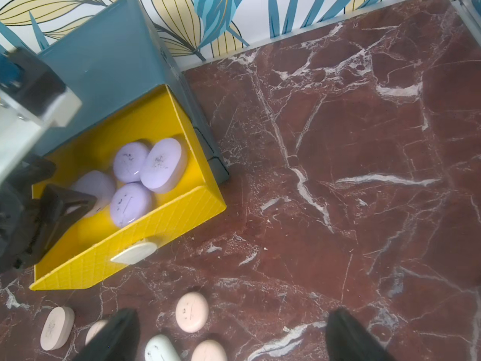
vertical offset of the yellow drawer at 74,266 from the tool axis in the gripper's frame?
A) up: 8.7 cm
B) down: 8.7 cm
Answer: B) down: 8.7 cm
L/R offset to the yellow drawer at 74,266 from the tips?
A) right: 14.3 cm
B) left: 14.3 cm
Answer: B) left: 14.3 cm
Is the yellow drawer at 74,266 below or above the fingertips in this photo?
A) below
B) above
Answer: B) above
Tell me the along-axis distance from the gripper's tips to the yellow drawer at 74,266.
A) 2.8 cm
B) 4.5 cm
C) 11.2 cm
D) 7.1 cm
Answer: C) 11.2 cm
